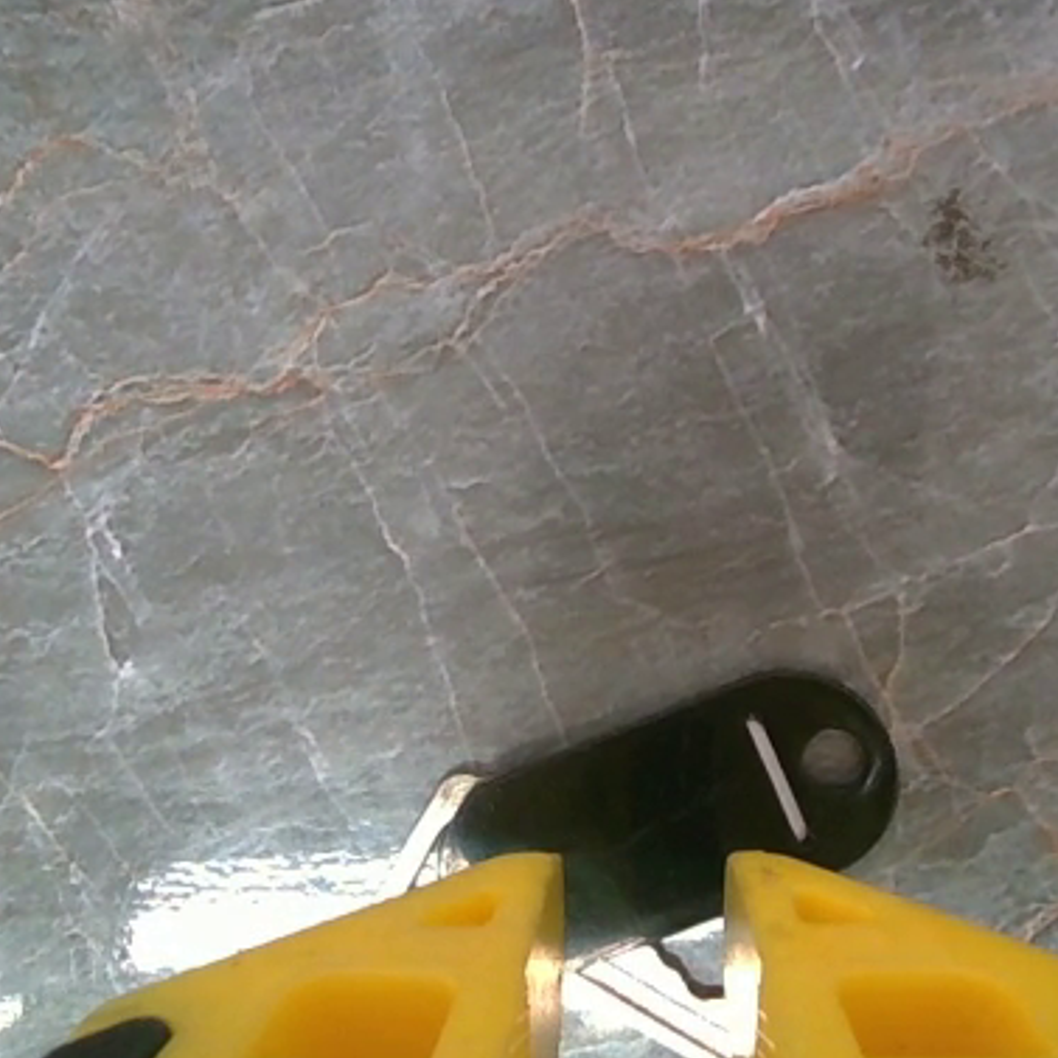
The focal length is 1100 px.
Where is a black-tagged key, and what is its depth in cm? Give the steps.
Location: (778, 764)
Endpoints: (643, 721), (714, 913)
Size in pixels = sqrt((714 - 643)^2 + (913 - 721)^2) = 205 px
Real size ≈ 2.1 cm
Distance from the camera = focal length * real size / size in pixels = 1100 * 2.1 / 205 = 11.3 cm
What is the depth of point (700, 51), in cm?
10.4
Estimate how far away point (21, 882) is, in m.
0.124
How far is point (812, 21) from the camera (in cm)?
10.3
